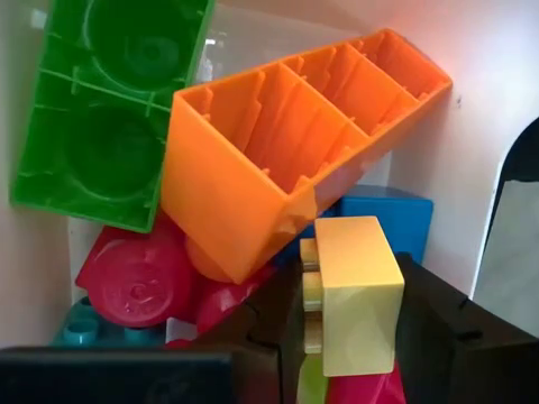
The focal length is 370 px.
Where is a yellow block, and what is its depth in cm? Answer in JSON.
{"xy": [363, 279], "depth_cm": 8.2}
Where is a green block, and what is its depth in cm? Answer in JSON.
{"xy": [85, 74], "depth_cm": 8.6}
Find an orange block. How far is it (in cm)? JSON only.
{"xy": [283, 129], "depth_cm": 8.5}
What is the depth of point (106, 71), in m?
0.089
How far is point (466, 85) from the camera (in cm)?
11.2
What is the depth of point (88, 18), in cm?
8.6
